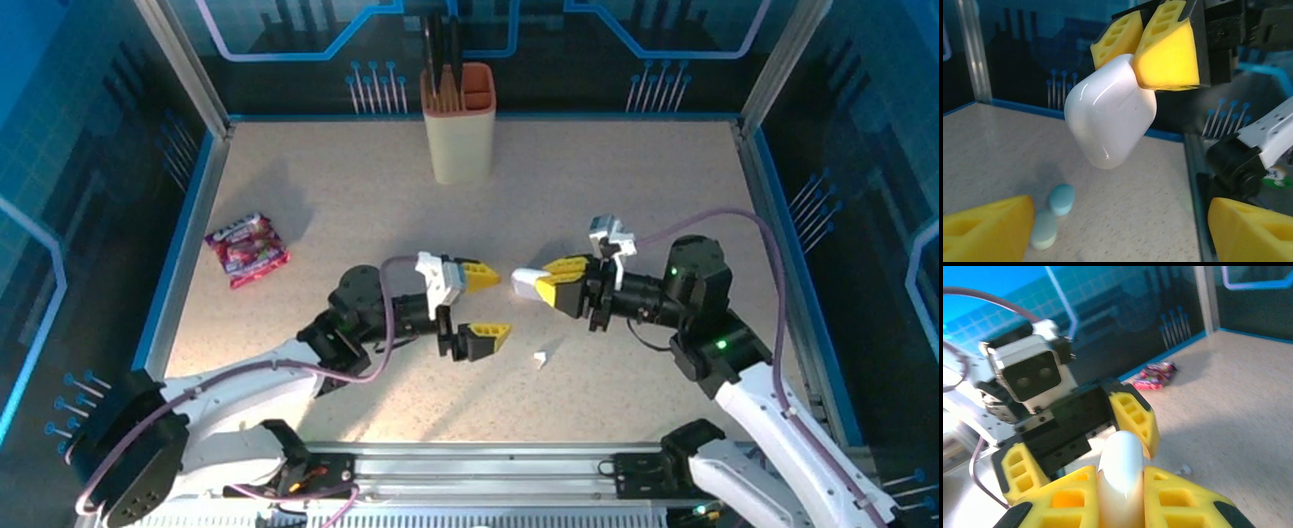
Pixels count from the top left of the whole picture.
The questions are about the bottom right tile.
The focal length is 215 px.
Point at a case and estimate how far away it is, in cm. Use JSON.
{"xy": [1123, 452], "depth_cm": 9.6}
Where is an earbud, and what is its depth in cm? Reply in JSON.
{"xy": [1183, 471], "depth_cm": 39.7}
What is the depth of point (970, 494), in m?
0.602
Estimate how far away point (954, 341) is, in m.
0.624
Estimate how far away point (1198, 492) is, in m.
0.067
